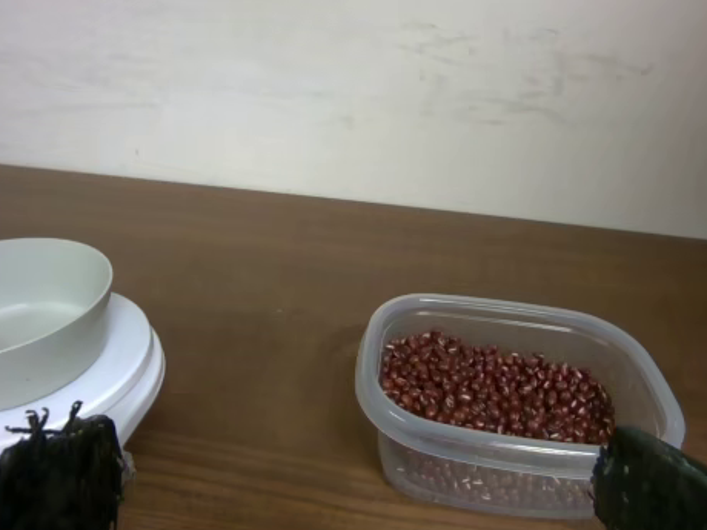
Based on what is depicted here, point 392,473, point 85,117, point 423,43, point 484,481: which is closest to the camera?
point 484,481

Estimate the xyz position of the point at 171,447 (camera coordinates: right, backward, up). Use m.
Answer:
(-0.106, -0.294, -0.107)

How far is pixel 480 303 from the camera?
1.025 feet

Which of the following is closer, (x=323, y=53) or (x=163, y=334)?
(x=163, y=334)

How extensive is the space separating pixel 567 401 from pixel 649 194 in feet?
1.324

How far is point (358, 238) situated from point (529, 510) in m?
0.333

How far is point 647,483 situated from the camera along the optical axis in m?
0.078

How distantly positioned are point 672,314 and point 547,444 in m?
0.314

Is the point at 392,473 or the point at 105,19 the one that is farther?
the point at 105,19

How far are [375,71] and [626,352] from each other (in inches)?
15.81

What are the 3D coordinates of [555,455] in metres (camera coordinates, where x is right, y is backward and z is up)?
(0.088, -0.214, -0.083)

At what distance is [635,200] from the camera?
58.5 centimetres

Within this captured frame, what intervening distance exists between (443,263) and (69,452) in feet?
1.473

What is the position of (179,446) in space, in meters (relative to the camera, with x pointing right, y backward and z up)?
(-0.102, -0.295, -0.107)

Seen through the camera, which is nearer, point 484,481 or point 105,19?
point 484,481

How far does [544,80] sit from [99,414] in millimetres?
518

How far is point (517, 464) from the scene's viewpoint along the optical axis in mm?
218

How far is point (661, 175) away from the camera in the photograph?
56.8cm

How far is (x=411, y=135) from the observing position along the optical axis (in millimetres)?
582

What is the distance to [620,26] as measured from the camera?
0.502 metres

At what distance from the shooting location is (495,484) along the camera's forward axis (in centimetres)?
24.7

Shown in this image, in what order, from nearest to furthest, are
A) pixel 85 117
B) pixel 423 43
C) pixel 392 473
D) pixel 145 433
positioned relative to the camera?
pixel 392 473 < pixel 145 433 < pixel 423 43 < pixel 85 117

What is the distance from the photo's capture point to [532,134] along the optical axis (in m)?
0.564
